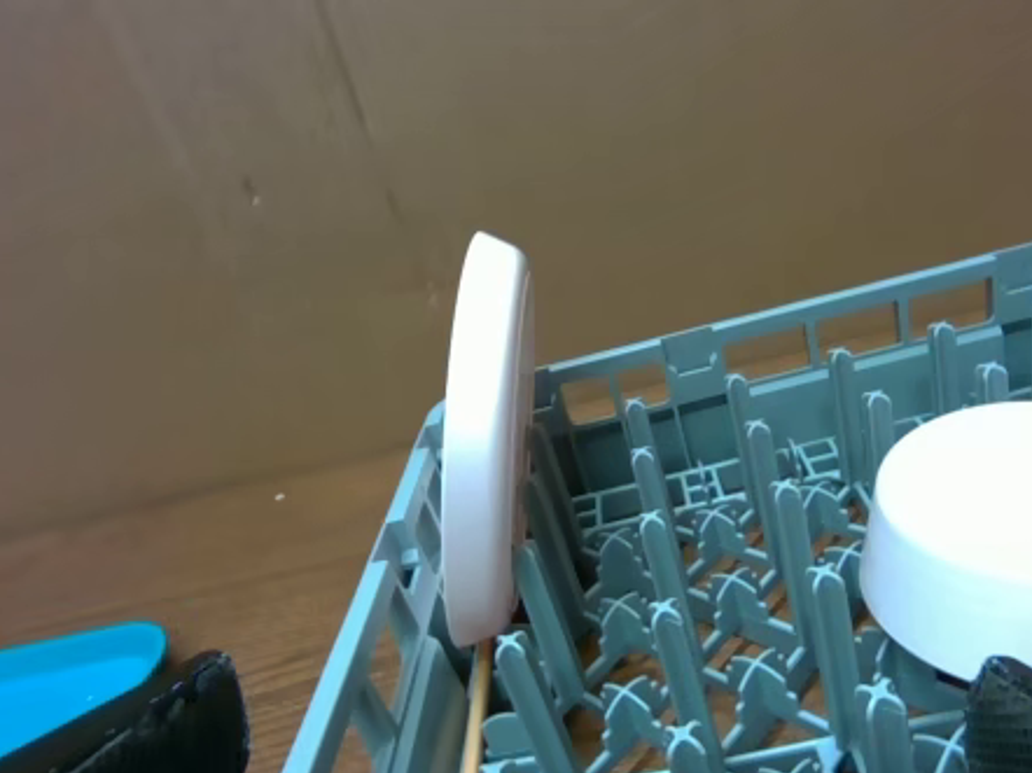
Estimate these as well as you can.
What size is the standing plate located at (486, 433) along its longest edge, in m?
0.161
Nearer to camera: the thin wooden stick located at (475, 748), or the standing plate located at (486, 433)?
standing plate
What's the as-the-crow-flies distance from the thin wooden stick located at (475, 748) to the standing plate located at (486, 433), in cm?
13.4
